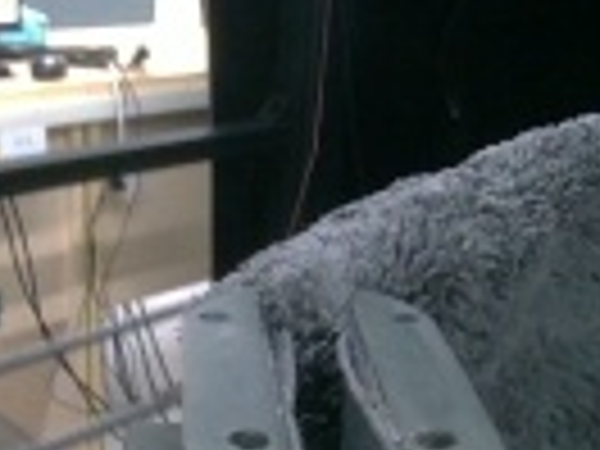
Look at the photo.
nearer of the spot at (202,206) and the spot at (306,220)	spot at (306,220)
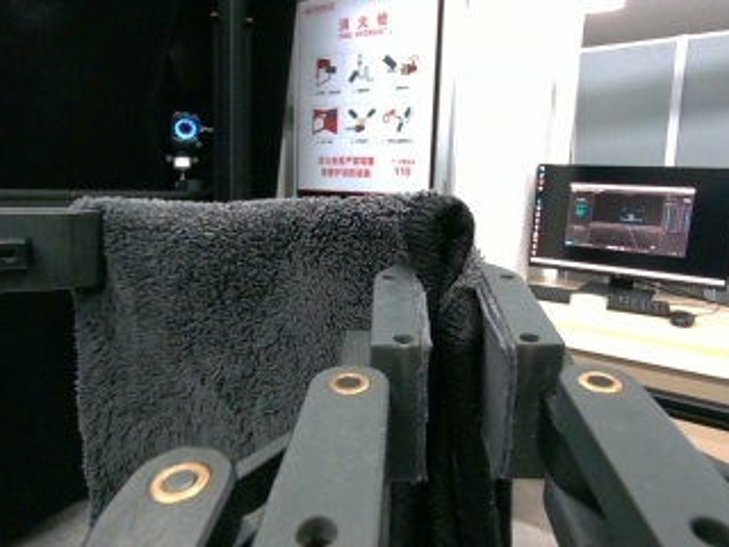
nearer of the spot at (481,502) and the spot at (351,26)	spot at (481,502)
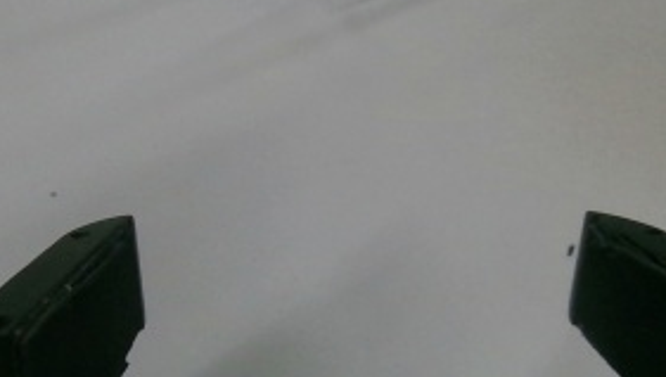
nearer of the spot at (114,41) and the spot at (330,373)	spot at (330,373)
